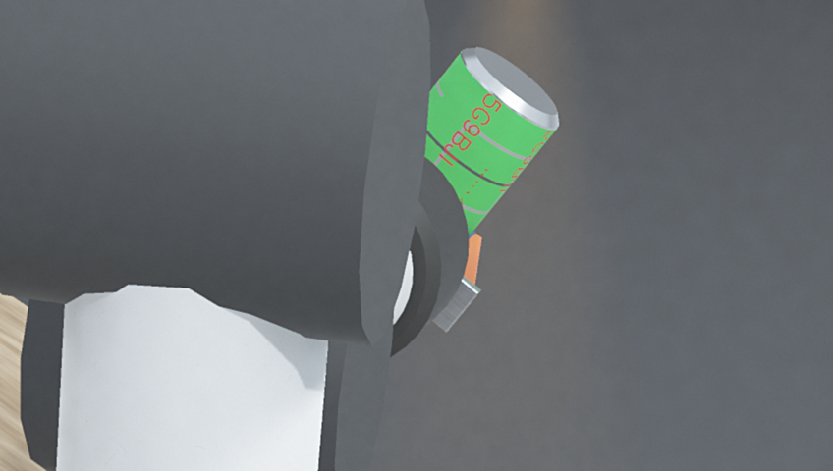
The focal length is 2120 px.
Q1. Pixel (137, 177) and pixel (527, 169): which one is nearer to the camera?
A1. pixel (137, 177)

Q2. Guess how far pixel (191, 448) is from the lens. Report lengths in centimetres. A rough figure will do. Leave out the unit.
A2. 53

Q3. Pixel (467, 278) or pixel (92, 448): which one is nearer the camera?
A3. pixel (92, 448)

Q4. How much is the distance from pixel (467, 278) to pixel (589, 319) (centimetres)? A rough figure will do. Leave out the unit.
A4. 172

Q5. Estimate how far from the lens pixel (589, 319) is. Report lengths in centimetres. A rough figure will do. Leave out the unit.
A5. 258

